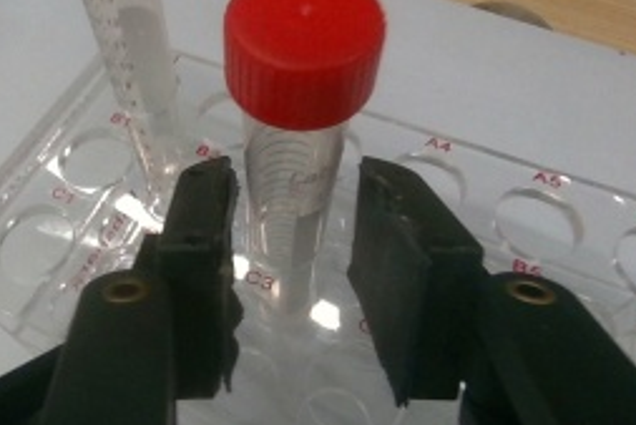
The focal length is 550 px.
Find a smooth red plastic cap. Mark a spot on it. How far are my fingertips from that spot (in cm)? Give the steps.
Where the fingertips would meet: pixel (283, 207), depth ≈ 11.2 cm
Smooth red plastic cap: pixel (305, 18), depth ≈ 6.8 cm
Forward = object depth - fingertip depth = 6.8 - 11.2 = -4.4 cm
Right of the fingertips ≈ -0.1 cm
Down from the fingertips ≈ -2.6 cm
Straight-line distance = √(forward² + right² + down²) = √((-4.4)² + (-0.1)² + (-2.6)²) = 5.1 cm
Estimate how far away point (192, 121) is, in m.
0.14
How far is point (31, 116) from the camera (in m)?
0.23
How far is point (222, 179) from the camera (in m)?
0.09
